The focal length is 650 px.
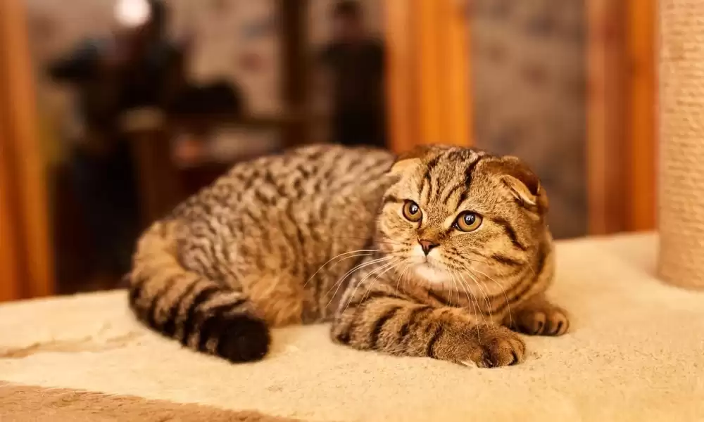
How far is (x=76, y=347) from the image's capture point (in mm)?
1306

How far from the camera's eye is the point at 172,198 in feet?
8.05

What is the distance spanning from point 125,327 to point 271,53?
151 cm

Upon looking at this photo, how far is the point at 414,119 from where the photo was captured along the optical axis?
8.28ft

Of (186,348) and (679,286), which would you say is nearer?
(186,348)

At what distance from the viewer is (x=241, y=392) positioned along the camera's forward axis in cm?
101

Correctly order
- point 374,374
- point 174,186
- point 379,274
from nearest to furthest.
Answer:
point 374,374, point 379,274, point 174,186

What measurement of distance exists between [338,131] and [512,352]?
173cm

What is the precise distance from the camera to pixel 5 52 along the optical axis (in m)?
2.23

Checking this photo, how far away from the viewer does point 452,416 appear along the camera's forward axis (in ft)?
2.93

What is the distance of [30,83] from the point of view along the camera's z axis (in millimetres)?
2316

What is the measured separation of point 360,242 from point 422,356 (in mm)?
322

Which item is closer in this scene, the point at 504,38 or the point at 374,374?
the point at 374,374

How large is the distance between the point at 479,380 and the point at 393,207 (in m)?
0.37

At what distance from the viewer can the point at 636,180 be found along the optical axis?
2.61 m

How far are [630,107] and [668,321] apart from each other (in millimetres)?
1546

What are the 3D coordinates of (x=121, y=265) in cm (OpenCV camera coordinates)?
(-93, 22, 261)

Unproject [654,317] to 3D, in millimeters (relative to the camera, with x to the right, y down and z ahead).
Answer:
(591, 209, 1271)

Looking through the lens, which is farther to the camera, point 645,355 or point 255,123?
point 255,123

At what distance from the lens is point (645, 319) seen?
1260 millimetres

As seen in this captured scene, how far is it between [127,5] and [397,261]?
1805mm

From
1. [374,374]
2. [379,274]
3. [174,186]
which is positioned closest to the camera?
[374,374]

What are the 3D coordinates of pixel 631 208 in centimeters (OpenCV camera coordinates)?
(114, -1, 265)
